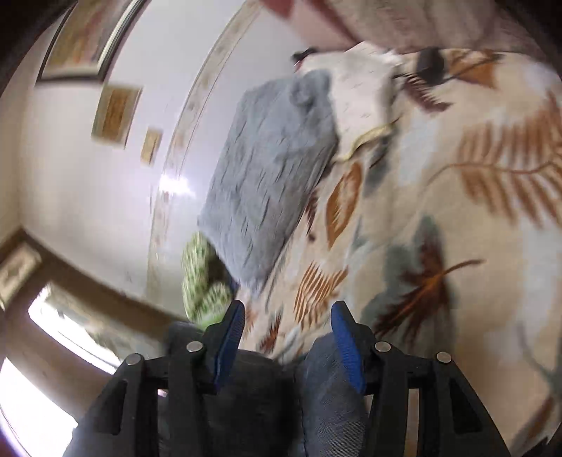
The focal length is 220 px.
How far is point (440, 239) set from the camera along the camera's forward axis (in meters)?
0.161

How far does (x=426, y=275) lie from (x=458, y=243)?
43mm

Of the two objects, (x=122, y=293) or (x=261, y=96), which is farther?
(x=122, y=293)

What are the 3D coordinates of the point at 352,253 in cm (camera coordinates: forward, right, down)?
(24.3, 7.8, 0.7)

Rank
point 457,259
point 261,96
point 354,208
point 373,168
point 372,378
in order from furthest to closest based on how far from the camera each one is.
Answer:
point 261,96 > point 354,208 > point 373,168 > point 457,259 > point 372,378

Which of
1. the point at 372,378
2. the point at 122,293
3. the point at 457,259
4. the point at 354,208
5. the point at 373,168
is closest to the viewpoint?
the point at 372,378

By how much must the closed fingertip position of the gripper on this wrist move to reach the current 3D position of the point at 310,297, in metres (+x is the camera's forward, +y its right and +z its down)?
(0.234, 0.042, 0.051)

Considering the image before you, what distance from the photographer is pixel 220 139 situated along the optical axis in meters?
0.842

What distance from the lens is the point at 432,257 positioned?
164 mm

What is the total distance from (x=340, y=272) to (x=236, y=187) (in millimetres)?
418

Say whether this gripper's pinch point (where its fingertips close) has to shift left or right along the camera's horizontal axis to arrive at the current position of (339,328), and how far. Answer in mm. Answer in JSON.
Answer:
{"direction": "right", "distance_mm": 25}

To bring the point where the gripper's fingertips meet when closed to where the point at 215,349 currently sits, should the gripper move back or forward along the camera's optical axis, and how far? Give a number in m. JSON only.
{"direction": "back", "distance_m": 0.055}

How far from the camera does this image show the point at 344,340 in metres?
0.089

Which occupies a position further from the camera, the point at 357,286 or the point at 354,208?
the point at 354,208

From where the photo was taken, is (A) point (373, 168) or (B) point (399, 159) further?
(A) point (373, 168)

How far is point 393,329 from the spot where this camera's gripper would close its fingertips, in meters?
0.117

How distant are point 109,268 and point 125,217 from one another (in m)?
0.471

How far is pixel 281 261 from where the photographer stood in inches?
22.54

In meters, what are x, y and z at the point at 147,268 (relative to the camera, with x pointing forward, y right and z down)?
(1.179, -0.875, 0.136)

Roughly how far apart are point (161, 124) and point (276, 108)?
695mm

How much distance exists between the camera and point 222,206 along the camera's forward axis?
2.154 feet

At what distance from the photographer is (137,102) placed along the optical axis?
0.669m

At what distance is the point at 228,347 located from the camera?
0.269 ft

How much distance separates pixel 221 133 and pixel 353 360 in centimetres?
97.7

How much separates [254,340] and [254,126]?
1.854 ft

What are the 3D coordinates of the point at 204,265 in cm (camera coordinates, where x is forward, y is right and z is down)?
(81.4, -31.9, 7.5)

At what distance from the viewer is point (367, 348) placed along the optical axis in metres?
0.075
